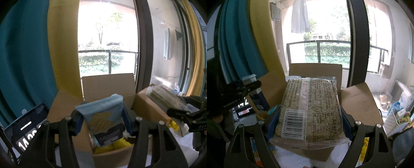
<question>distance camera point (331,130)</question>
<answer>3.0 inches</answer>
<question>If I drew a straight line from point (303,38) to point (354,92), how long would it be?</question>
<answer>69.8 inches</answer>
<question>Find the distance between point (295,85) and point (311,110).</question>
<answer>1.9 inches</answer>
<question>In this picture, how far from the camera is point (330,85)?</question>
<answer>4.7 inches</answer>
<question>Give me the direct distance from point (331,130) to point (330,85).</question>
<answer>2.6 inches</answer>
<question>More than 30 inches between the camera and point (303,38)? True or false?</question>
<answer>True</answer>
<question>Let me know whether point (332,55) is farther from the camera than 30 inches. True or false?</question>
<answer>True</answer>
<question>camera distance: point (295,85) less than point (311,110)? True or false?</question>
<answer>False</answer>
